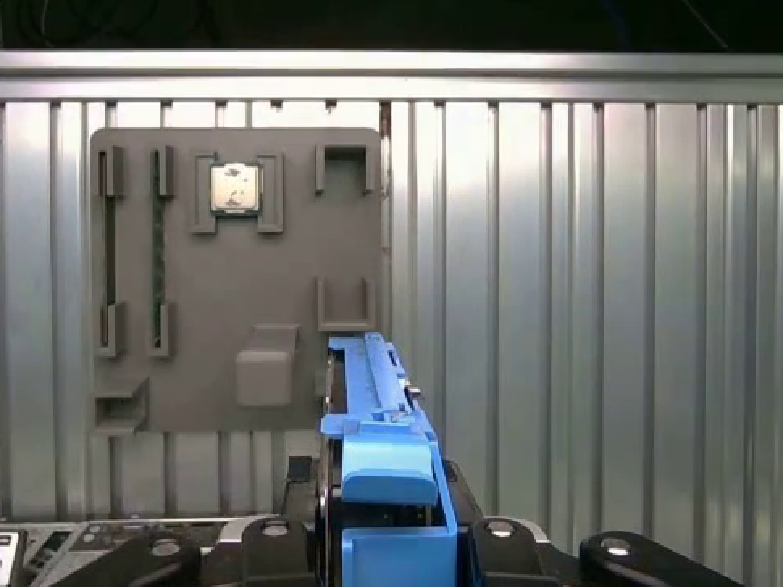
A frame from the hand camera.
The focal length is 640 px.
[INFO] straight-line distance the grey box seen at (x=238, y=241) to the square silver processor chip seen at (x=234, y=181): 43 mm
